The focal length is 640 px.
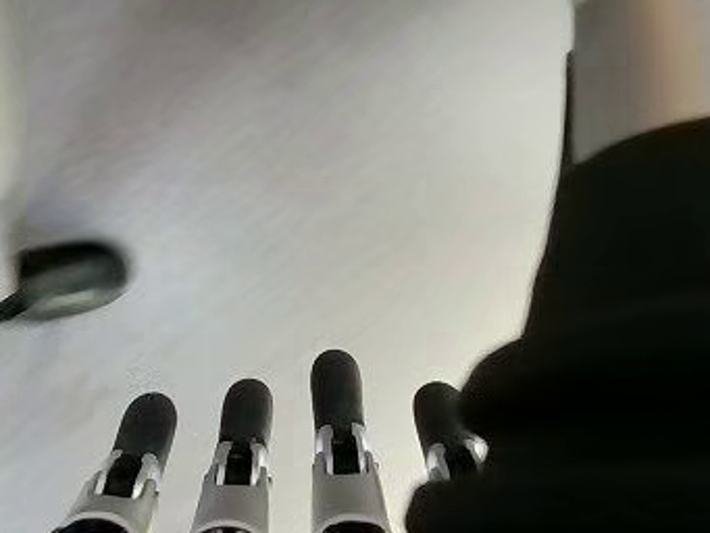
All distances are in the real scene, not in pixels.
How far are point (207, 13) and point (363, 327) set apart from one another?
0.379m

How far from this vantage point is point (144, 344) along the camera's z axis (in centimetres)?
62.1

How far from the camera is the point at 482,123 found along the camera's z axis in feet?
2.595

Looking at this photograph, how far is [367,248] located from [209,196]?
0.612ft

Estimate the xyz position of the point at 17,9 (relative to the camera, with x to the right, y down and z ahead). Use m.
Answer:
(-0.329, -0.251, 0.587)

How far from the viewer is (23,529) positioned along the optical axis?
572mm

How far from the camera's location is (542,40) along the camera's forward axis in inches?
32.77

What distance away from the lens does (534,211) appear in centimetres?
81.6

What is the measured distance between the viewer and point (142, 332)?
0.621 meters

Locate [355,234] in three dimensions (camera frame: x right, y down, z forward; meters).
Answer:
(-0.002, -0.037, 0.718)

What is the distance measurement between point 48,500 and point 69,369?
121 mm

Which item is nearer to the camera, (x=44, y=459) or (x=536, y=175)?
(x=44, y=459)

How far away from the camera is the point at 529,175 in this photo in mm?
817

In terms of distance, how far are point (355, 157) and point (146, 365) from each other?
31.9 cm

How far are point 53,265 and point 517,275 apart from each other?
0.526m

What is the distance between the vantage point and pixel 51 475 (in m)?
0.582

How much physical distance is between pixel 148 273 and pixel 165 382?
10.9cm

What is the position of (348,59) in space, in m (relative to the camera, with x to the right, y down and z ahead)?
(-0.009, -0.236, 0.721)

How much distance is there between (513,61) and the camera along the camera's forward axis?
0.812 m
